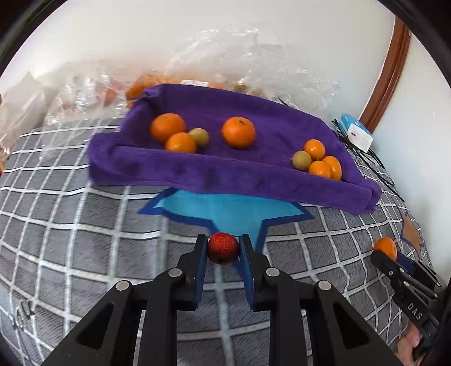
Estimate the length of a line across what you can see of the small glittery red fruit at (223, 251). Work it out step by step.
True span ≈ 2.2 cm
Edges: (223, 232), (223, 264)
Span in pixels = 264 − 232 = 32 px
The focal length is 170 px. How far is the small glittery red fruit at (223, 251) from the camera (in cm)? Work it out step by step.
Distance from the camera = focal length × true span ÷ span in pixels = 170 × 2.2 ÷ 32 = 11.7 cm
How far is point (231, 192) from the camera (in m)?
0.168
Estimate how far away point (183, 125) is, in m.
0.189
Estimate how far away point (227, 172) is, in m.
0.152
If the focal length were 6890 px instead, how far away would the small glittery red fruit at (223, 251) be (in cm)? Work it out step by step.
Distance from the camera = focal length × true span ÷ span in pixels = 6890 × 2.2 ÷ 32 = 473.7 cm
